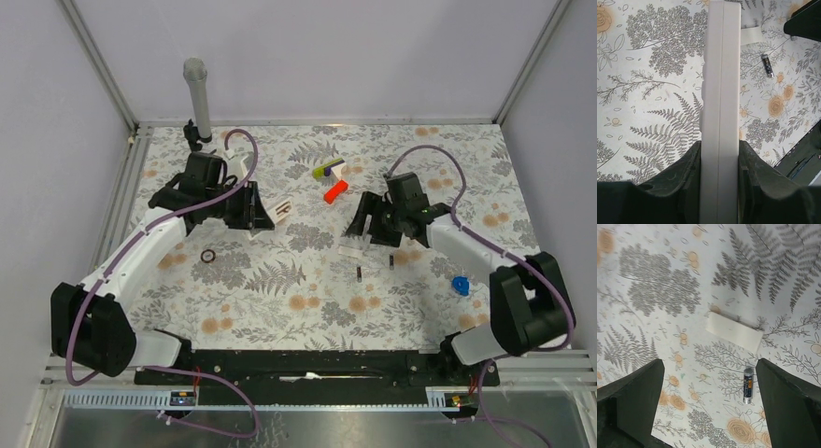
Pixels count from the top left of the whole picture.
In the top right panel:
<question>Hey, which is nearer the camera, the surface at (x=609, y=131) or the surface at (x=819, y=160)? Reply in plain English.</question>
<answer>The surface at (x=609, y=131) is nearer.</answer>
<question>Hey, which is nearer the camera, the remote control seen at (x=720, y=69) or the surface at (x=638, y=150)? Reply in plain English.</question>
<answer>The remote control seen at (x=720, y=69) is nearer.</answer>
<question>Hey, which is nearer the camera, the surface at (x=748, y=40) or the surface at (x=727, y=164)? Reply in plain English.</question>
<answer>The surface at (x=727, y=164) is nearer.</answer>
<question>Hey, which is nearer the camera, the surface at (x=794, y=27) or the surface at (x=733, y=27)? Reply in plain English.</question>
<answer>The surface at (x=733, y=27) is nearer.</answer>
